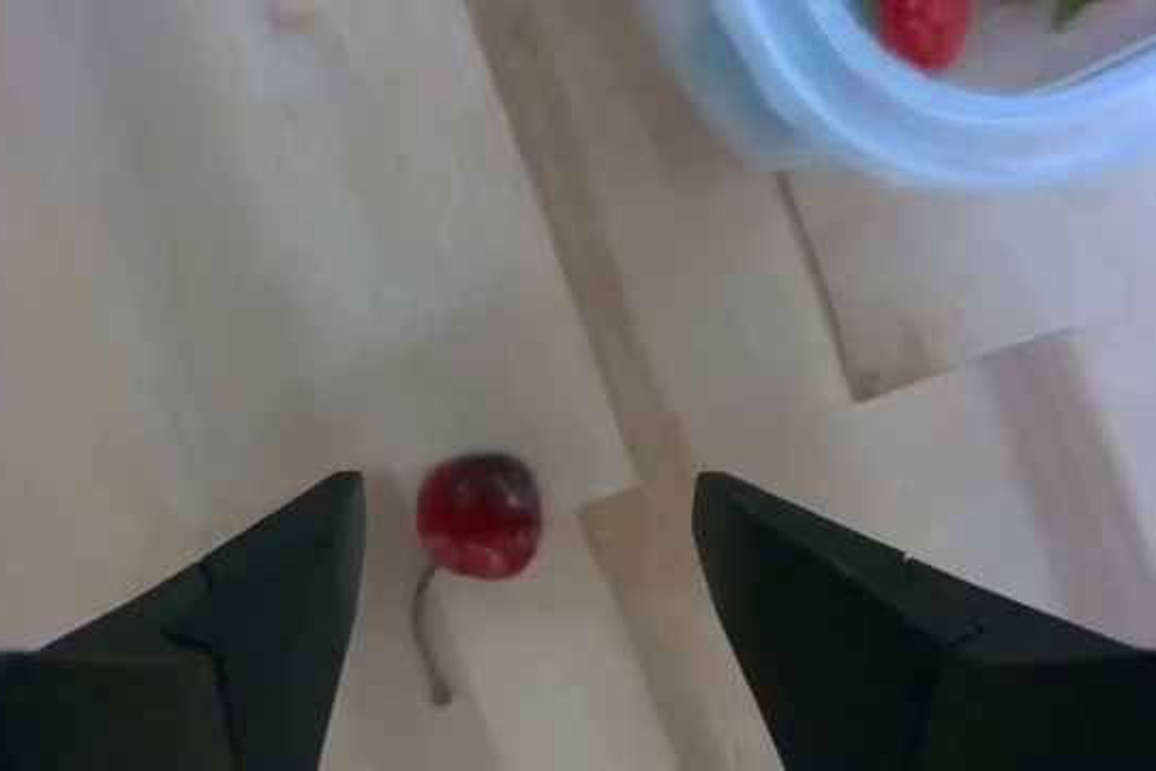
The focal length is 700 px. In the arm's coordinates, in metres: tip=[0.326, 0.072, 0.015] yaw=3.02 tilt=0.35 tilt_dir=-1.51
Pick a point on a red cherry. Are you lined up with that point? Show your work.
Red cherry: pixel (480, 515)
Going straight down, the gripper lands at: (548, 479)
Gap right in the picture ≈ -0.011 m
Gap up in the picture ≈ -0.005 m
Picture right, in the arm's axes = (cos(yaw), sin(yaw)) = (cos(3.02), sin(3.02)) = (-0.993, 0.121)
Picture up, in the arm's axes = (-sin(yaw), cos(yaw)) = (-0.121, -0.993)
Move = gap right × picture right + gap up × picture up = -0.011 × (-0.993, 0.121) + (-0.005) × (-0.121, -0.993) = (0.012, 0.004) m
New position = tip + move = (0.326, 0.072) + (0.012, 0.004) = (0.338, 0.076) m
Distance to move = √(0.012² + 0.004²) = 0.013 m
Lined up (within 0.02 m)? 0.013 < 0.02, so yes
